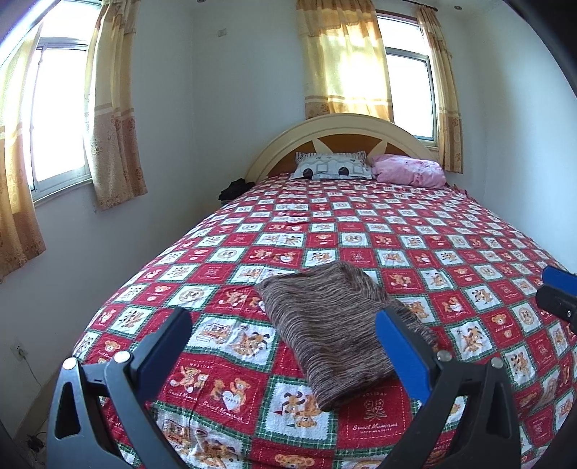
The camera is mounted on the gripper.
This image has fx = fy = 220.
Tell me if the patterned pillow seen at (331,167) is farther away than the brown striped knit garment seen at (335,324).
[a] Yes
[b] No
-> [a] Yes
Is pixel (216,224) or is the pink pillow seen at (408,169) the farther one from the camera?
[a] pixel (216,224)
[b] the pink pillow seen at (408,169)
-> [b] the pink pillow seen at (408,169)
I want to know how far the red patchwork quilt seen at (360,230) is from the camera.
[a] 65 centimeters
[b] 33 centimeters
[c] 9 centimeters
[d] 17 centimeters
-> [a] 65 centimeters
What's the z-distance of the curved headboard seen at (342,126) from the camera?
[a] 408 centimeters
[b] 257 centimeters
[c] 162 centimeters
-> [c] 162 centimeters
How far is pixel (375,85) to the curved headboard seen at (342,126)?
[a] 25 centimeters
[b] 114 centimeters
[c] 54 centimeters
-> [c] 54 centimeters
